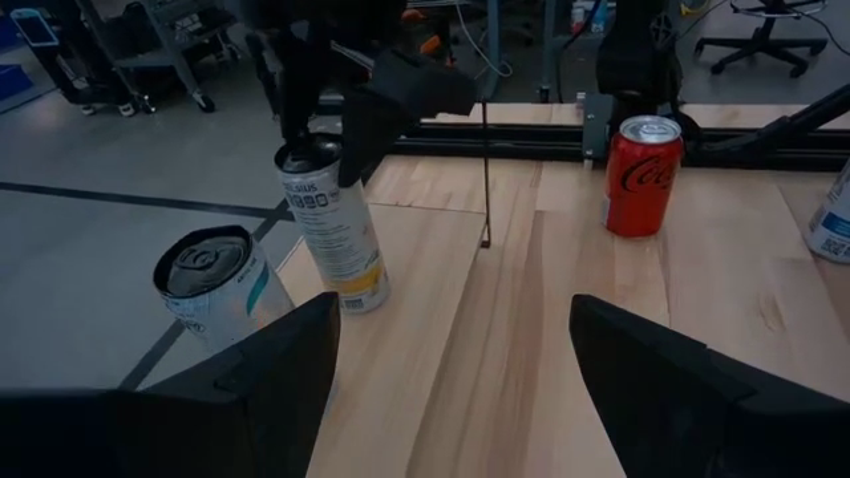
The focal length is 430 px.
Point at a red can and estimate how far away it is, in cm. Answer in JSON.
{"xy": [647, 146], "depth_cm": 40.4}
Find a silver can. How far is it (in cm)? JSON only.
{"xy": [328, 206], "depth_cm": 30.2}
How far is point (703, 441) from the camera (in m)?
0.07
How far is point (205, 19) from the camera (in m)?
3.52
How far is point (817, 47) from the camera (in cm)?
261.7
